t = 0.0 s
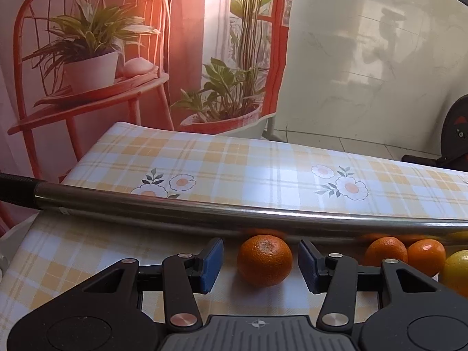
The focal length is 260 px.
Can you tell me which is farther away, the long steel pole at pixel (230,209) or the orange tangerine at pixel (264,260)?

the long steel pole

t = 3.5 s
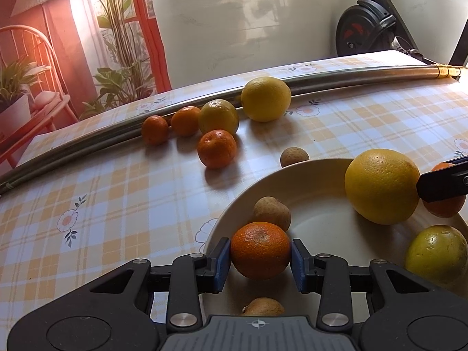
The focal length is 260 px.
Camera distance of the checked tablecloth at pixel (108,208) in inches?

9.1 inches

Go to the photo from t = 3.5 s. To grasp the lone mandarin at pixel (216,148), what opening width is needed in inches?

1.5 inches

